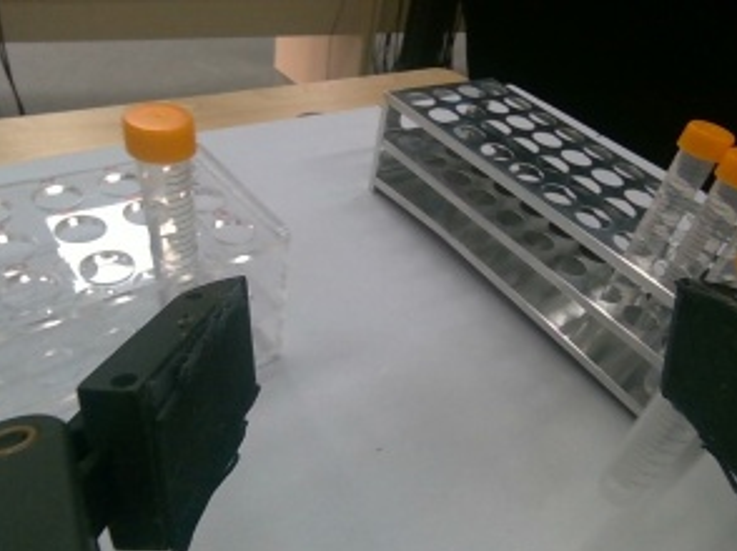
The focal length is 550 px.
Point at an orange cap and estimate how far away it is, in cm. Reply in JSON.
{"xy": [159, 121], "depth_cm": 16.5}
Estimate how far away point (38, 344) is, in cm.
17.8
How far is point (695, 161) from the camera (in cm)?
24.5
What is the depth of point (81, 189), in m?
0.215
